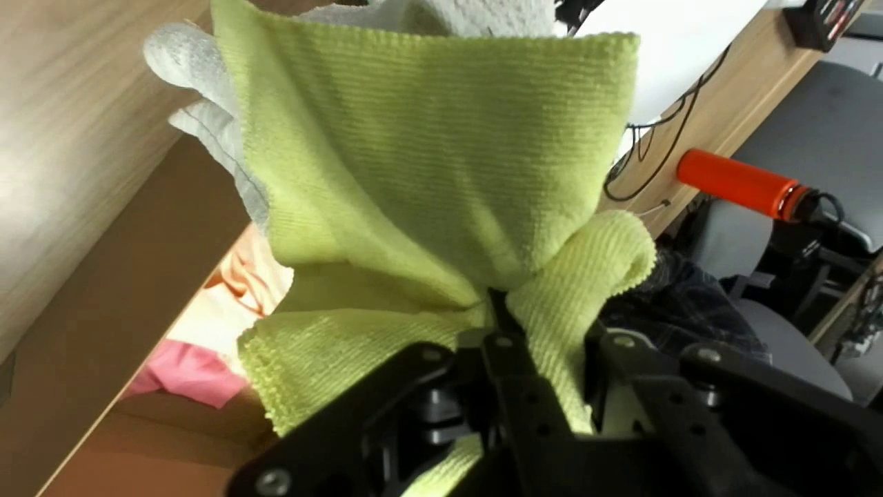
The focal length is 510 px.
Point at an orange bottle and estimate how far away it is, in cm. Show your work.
Position in the image: (738, 182)
Endpoints: (753, 211), (767, 170)
Apparent span = √((767 − 753)² + (211 − 170)²) = 43 px
True span ≈ 8.0 cm
Depth = focal length × true span / apparent span = 510 × 8.0 / 43 = 94.9 cm
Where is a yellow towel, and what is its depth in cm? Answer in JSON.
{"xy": [441, 139], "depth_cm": 14.4}
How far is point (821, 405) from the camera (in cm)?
10.1
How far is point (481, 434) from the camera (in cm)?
12.3
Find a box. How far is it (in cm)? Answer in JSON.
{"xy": [111, 297], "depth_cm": 45.5}
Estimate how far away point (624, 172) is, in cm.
100.2
